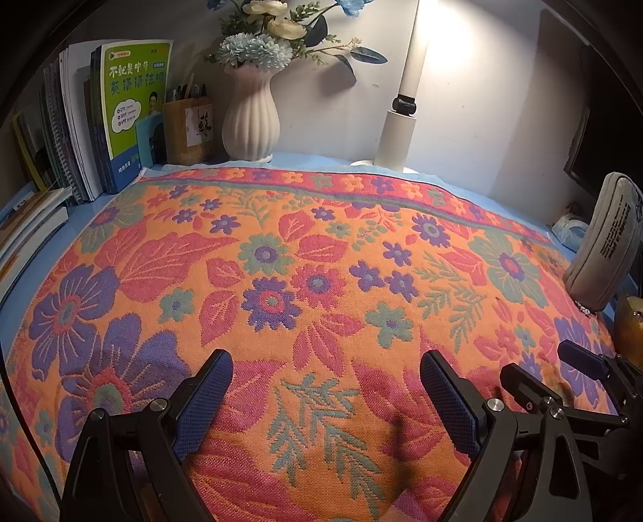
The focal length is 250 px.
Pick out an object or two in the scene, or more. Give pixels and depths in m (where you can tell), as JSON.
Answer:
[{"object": "back stand books", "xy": [121, 117]}, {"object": "white desk lamp", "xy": [398, 121], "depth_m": 0.291}, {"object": "orange floral cloth", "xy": [314, 257], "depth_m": 0.197}, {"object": "wooden pen holder", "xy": [189, 129], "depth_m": 0.301}]

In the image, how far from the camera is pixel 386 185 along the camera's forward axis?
0.924 feet

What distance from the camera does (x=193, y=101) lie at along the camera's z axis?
272mm

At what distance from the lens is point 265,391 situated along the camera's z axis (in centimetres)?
11.9

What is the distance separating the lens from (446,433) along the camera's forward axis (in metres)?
0.109

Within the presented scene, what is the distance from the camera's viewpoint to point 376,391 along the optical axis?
12.7 cm

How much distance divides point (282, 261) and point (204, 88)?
15.16 inches

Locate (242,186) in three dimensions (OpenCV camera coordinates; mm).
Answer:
(-95, -114, 264)

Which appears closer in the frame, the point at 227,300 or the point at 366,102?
the point at 227,300

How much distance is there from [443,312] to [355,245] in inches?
3.69

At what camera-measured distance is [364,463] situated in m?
0.098

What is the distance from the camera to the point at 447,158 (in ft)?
1.276

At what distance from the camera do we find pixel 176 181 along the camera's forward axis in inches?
10.32

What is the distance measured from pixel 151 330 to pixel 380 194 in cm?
26.8

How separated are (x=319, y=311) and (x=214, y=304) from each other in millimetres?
70

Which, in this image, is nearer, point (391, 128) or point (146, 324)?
point (146, 324)

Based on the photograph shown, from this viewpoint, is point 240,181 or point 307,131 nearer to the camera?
point 240,181

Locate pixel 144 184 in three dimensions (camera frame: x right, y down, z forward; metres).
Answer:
(-0.248, -0.139, 0.256)
